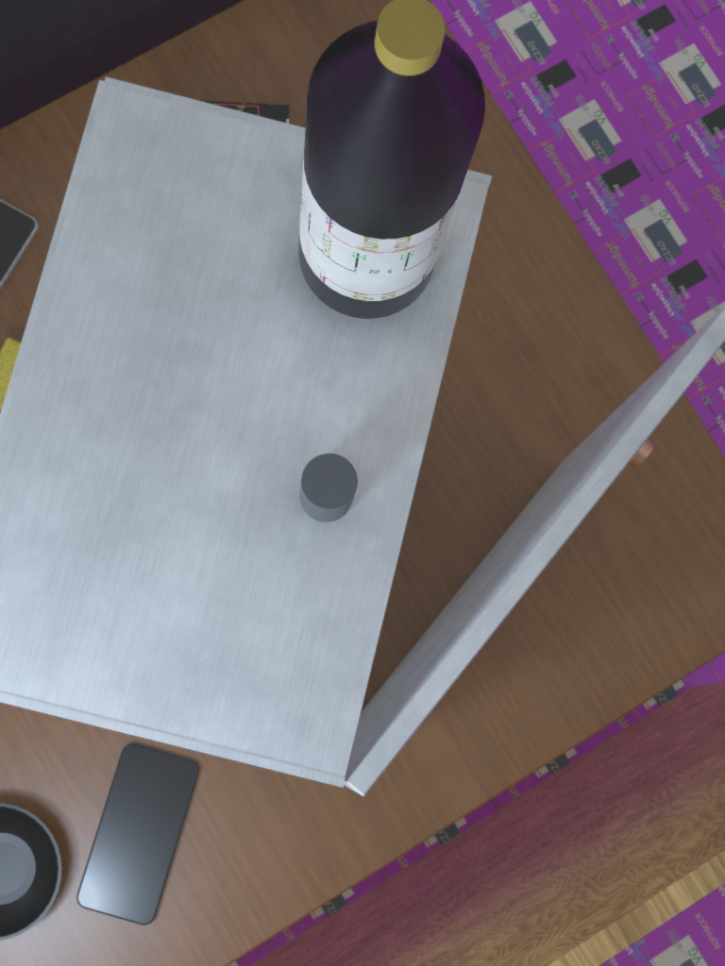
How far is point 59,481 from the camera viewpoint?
36.89 inches

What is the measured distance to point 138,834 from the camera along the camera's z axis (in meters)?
1.458

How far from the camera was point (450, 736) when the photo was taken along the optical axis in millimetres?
1499

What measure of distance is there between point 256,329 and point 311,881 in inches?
27.59

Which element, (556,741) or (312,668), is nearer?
(312,668)

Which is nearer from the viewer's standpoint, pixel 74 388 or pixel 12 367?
pixel 74 388

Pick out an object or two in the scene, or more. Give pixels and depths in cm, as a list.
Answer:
- bottle (385, 158): 72.4 cm
- cylinder (328, 487): 89.1 cm

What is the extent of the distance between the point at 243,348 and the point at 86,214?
133 millimetres

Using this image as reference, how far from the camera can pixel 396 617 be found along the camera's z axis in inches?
59.68

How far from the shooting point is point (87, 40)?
1.699 m

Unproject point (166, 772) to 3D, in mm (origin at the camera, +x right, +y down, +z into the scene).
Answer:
(-190, 280, 1469)

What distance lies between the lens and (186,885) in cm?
146.0

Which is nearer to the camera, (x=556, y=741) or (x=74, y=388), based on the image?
(x=74, y=388)

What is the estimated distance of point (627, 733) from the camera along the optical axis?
210.9cm

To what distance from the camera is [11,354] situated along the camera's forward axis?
1.509m

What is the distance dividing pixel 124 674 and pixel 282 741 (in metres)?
0.104

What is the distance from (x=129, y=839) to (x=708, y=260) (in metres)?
1.314

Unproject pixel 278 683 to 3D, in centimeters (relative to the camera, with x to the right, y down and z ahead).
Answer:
(-5.1, 12.2, 92.4)
